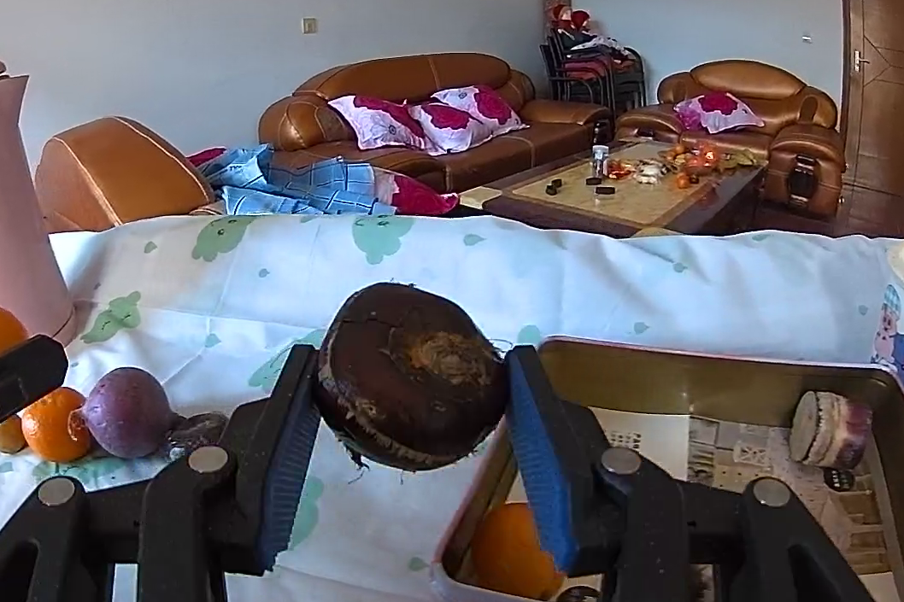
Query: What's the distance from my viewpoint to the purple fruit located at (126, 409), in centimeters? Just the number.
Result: 22.4
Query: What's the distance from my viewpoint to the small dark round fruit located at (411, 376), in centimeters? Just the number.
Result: 10.2
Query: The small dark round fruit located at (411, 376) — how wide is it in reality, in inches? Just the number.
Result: 1.6
